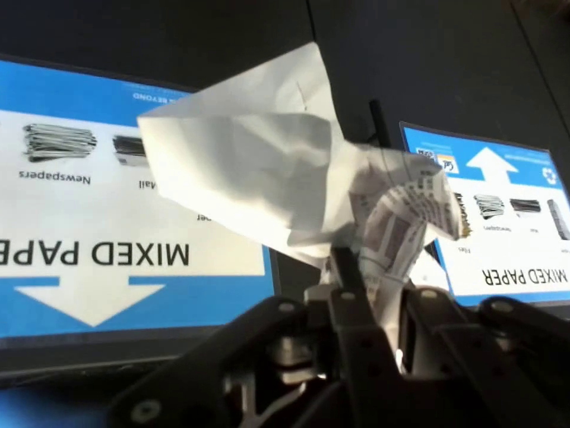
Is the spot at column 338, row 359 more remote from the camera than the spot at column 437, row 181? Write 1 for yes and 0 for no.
0

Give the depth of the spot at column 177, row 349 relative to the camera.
12.6 in

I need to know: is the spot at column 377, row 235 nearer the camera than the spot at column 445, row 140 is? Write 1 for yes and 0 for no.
1

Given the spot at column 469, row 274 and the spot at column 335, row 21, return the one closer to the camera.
the spot at column 469, row 274

